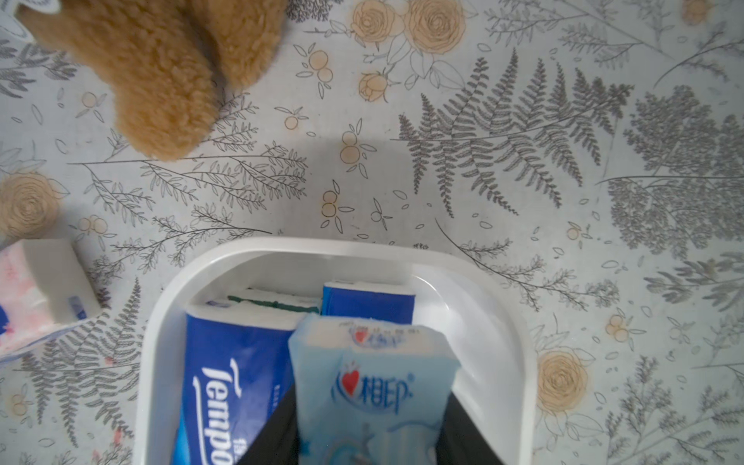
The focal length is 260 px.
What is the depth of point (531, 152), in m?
0.172
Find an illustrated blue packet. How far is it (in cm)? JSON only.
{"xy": [376, 370], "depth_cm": 7.0}
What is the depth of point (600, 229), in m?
0.173
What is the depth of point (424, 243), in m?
0.172
